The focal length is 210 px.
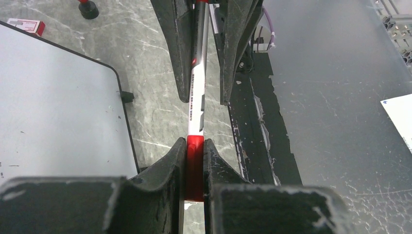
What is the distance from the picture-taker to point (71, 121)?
1.000 ft

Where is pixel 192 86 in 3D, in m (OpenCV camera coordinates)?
(-0.008, -0.020, 0.134)

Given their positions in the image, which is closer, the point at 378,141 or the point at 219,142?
the point at 219,142

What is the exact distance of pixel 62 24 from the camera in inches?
19.93

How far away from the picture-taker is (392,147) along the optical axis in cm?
46.2

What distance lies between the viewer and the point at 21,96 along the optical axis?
261 mm

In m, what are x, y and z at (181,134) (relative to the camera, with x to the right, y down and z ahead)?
(-0.050, 0.034, 0.433)

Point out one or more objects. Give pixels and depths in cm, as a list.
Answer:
- slim white marker (198, 97): 13.3 cm

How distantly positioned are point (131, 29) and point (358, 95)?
1.902 feet

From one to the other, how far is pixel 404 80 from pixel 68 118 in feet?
2.484

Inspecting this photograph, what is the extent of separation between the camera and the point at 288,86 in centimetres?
49.5

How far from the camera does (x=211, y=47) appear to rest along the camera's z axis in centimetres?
51.9

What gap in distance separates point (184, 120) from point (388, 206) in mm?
446

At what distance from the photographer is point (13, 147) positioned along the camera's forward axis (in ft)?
0.762

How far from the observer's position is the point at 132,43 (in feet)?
1.653

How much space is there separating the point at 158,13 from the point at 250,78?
403 millimetres

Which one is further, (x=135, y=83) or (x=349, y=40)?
(x=349, y=40)

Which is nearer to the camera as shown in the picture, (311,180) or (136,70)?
(311,180)
